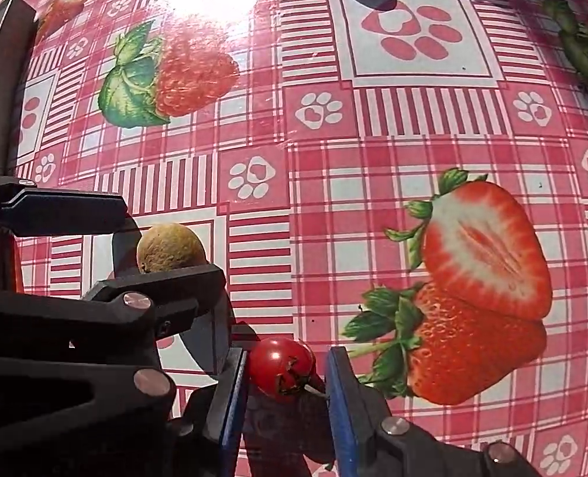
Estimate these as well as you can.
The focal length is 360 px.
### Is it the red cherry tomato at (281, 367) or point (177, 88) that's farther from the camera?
Point (177, 88)

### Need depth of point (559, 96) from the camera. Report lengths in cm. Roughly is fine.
13 centimetres

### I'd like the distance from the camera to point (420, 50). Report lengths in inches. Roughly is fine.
6 inches

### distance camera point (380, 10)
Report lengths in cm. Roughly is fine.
15 centimetres

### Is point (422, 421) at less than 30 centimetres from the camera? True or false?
True

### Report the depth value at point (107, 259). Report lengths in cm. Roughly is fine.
15 centimetres

